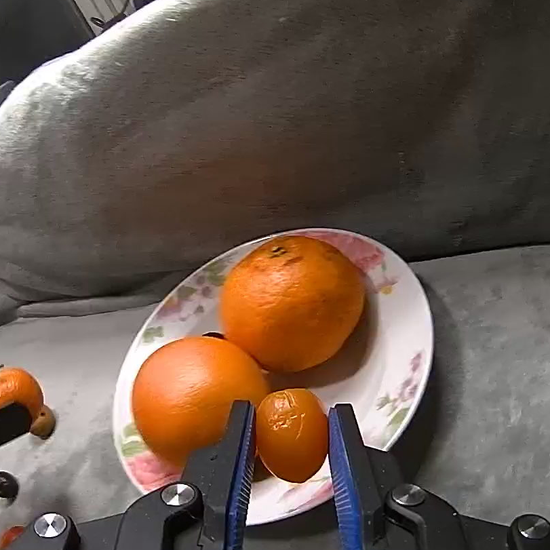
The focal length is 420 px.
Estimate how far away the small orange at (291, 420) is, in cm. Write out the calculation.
True size ~ 2.8 cm
Edges: (291, 388), (291, 481)
Apparent size = 481 - 388 = 93 px
Distance = focal length * true size / apparent size = 420 * 2.8 / 93 = 12.6 cm
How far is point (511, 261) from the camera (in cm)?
21.2
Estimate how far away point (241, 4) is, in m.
0.151
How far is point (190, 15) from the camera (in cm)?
15.8
